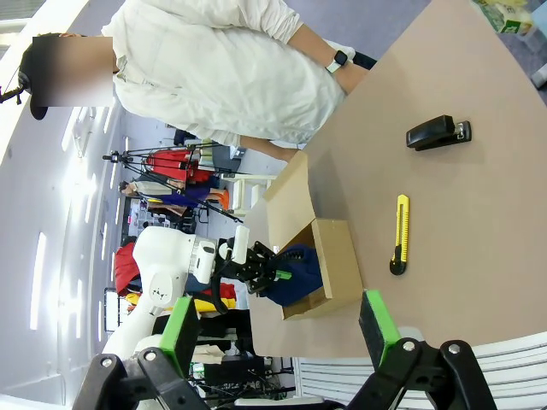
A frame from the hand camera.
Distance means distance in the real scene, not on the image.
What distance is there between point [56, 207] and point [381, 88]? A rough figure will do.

431 cm

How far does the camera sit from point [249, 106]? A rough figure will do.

80 cm

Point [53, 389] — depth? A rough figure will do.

267 cm

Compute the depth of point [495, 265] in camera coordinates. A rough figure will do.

36 cm

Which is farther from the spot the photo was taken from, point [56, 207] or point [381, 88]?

Point [56, 207]

